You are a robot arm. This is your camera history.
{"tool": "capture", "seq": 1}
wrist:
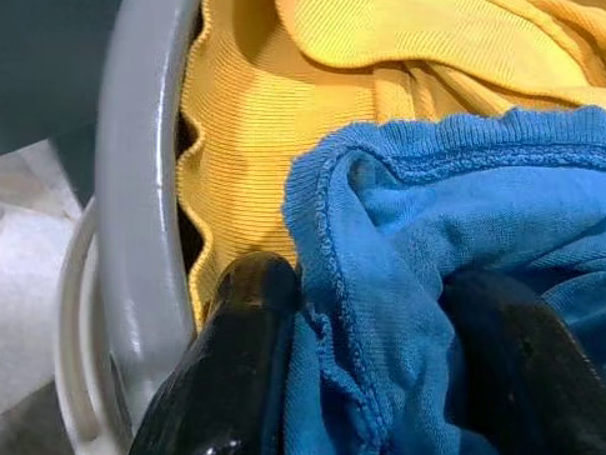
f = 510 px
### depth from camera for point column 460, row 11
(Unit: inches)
It's 5.7 inches away.

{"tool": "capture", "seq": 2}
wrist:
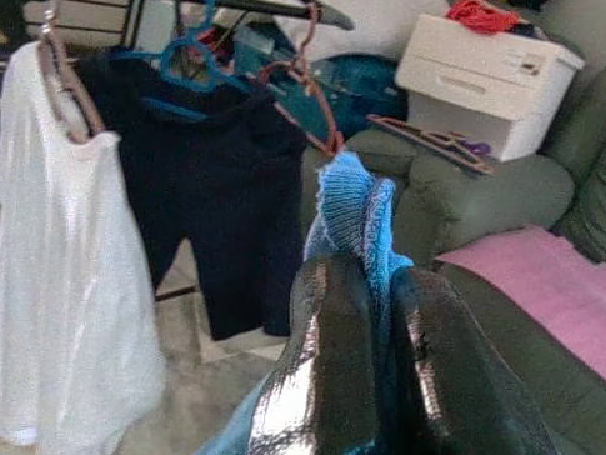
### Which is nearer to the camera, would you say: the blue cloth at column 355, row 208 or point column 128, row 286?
That's the blue cloth at column 355, row 208.

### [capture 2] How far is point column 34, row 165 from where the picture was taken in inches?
About 26.0 inches.

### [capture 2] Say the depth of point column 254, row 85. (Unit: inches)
Depth: 26.9 inches.

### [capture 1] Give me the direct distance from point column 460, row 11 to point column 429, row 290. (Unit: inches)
The distance is about 3.8 inches.

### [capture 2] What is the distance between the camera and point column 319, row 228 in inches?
That's 4.2 inches.

